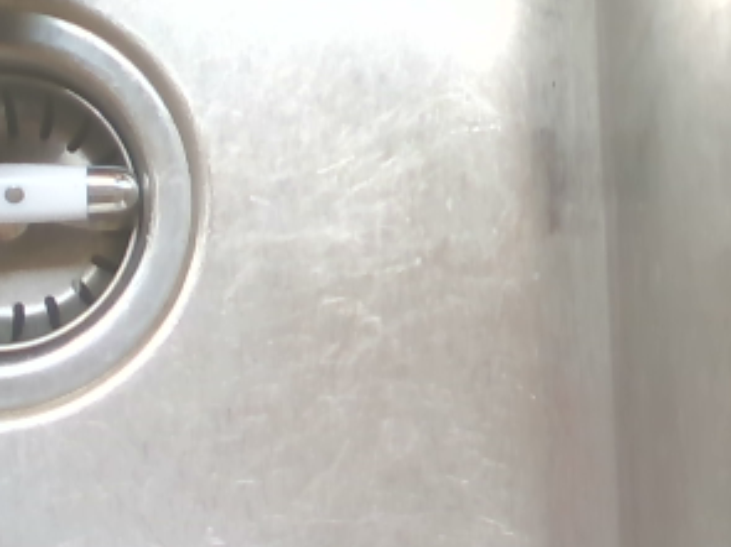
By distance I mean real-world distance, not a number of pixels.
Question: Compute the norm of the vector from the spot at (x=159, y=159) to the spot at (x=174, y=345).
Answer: Approx. 5.2 cm

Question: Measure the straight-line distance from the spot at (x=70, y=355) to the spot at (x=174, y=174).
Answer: Approx. 5.7 cm

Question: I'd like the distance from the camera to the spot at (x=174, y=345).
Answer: Approx. 41.4 cm

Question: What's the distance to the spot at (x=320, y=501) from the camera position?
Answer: Approx. 41.3 cm

